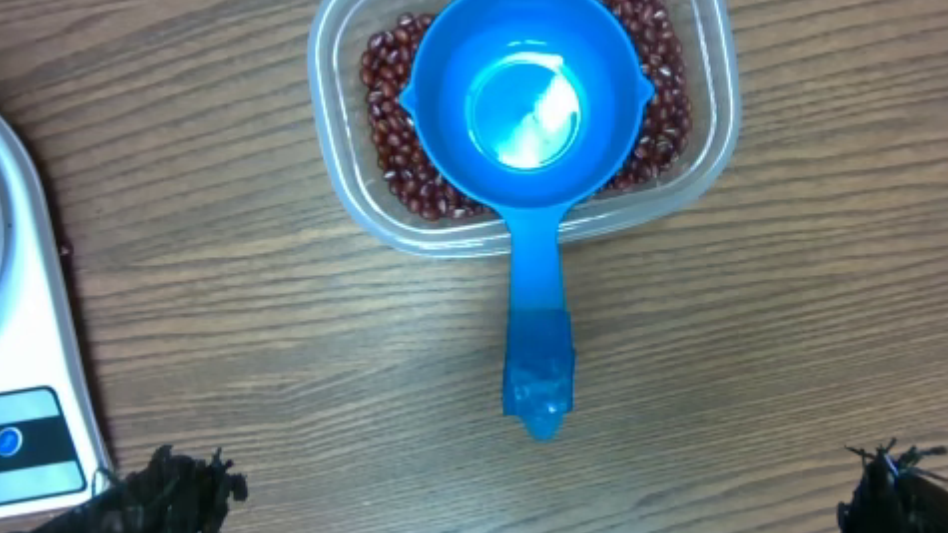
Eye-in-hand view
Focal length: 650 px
sideways offset of the tub @ column 697, row 24 from fingertips: Right by 59 mm.
fingertip-to-scoop @ column 527, row 104 distance: 207 mm.
gripper advance to level with the tub @ column 697, row 24: 194 mm.
